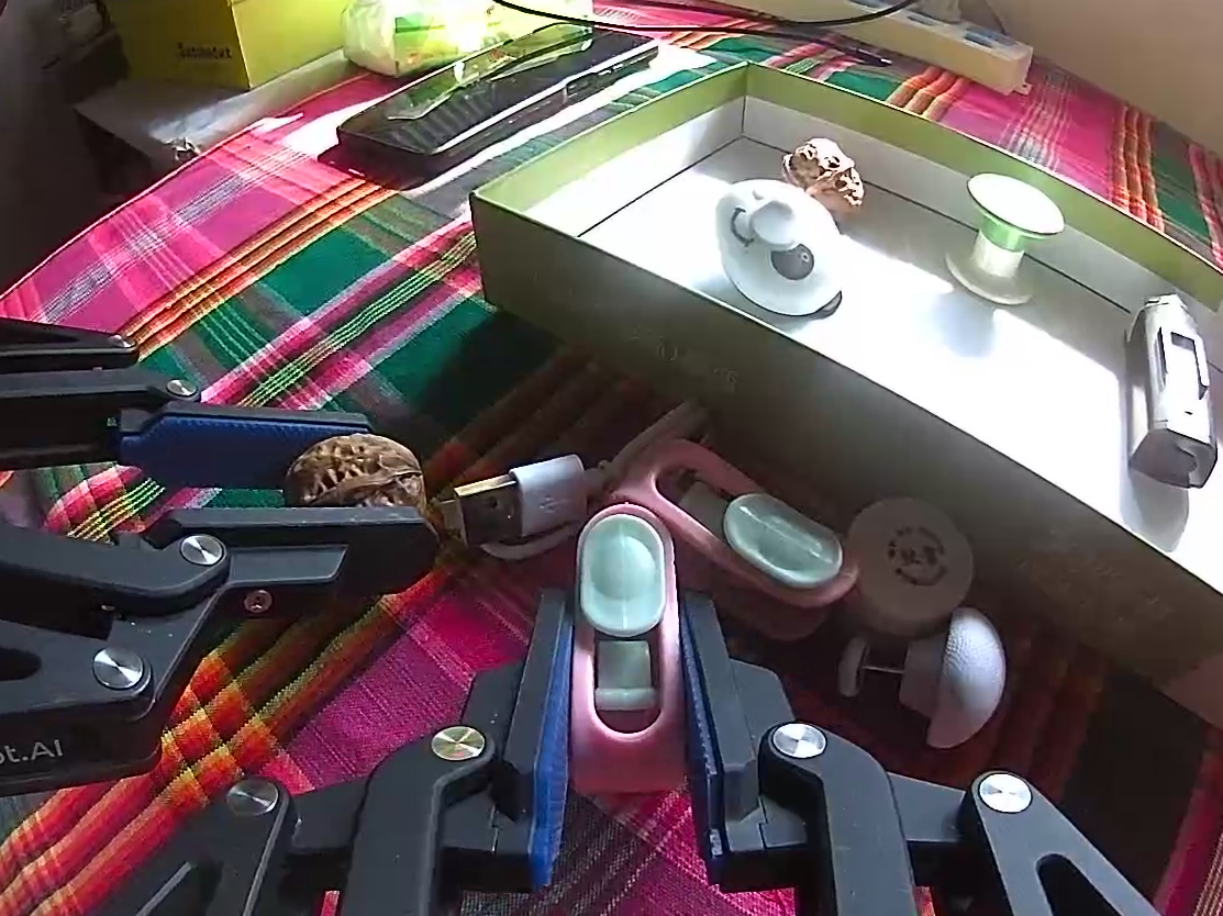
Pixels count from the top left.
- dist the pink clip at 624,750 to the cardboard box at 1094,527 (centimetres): 9
